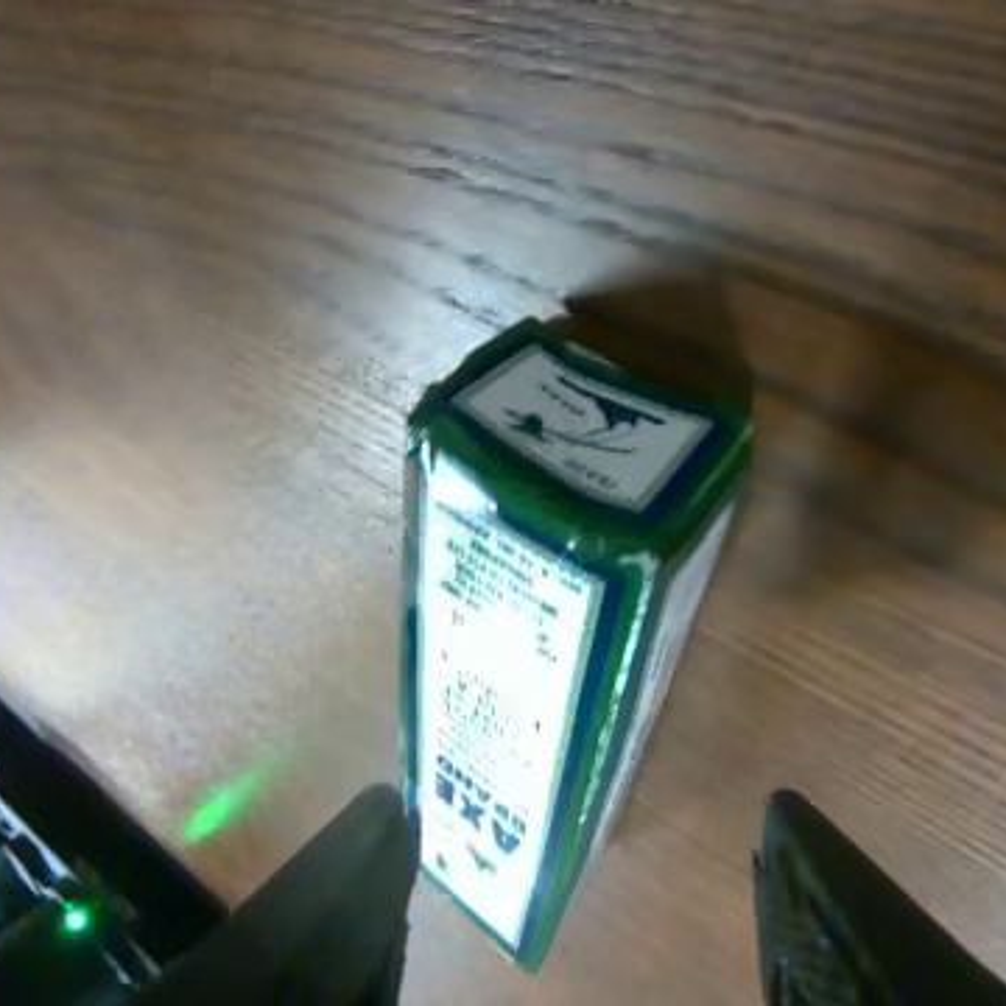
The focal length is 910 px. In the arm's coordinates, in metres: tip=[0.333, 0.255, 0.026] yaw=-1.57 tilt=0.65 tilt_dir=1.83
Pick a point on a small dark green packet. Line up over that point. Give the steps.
Small dark green packet: pixel (577, 465)
Where the gripper would land: (738, 648)
Error right in the image ≈ -0.010 m
Error up in the image ≈ 0.036 m
Image right, in the arm's axes = (cos(yaw), sin(yaw)) = (cos(-1.57), sin(-1.57)) = (0.001, -1.000)
Image up, in the arm's axes = (-sin(yaw), cos(yaw)) = (1.000, 0.001)
Move = error right × image right + error up × image up = -0.010 × (0.001, -1.000) + 0.036 × (1.000, 0.001) = (0.036, 0.010) m
Target = tip + move = (0.333, 0.255) + (0.036, 0.010) = (0.369, 0.265) m
Distance to move = √(0.036² + 0.010²) = 0.037 m
Lined up already (within 0.02 m)? 0.037 ≥ 0.02, so no
